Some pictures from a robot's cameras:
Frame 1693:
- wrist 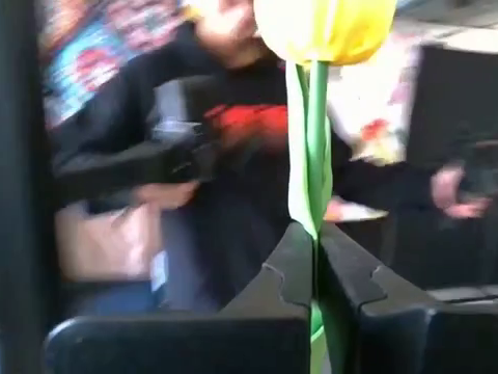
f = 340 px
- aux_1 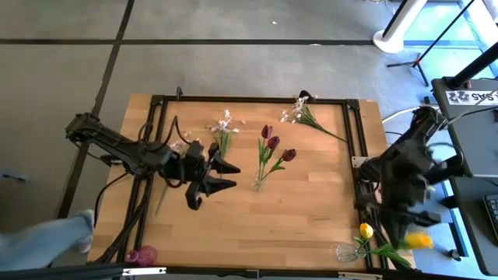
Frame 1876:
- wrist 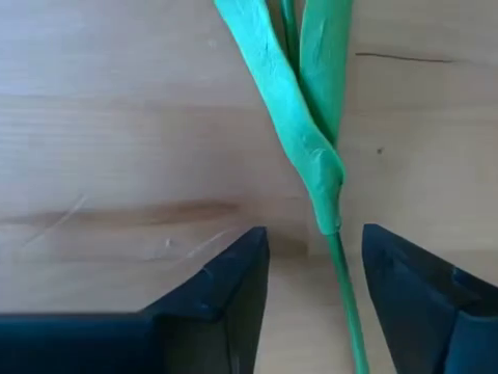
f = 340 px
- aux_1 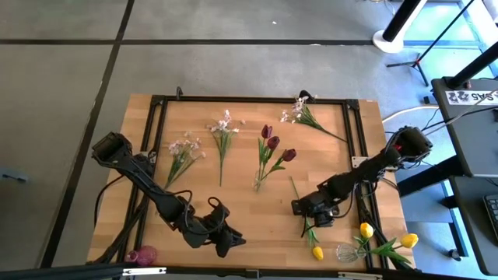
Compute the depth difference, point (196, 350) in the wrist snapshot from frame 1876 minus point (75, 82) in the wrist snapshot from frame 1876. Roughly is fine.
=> -0.06 m
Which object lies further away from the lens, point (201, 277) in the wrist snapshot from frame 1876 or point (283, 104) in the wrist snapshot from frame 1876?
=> point (283, 104) in the wrist snapshot from frame 1876
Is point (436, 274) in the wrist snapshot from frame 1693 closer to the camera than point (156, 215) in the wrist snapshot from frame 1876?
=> no
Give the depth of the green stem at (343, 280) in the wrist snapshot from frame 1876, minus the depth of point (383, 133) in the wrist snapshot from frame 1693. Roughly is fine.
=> -1.80 m
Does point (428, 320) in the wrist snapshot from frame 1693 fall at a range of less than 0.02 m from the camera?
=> no
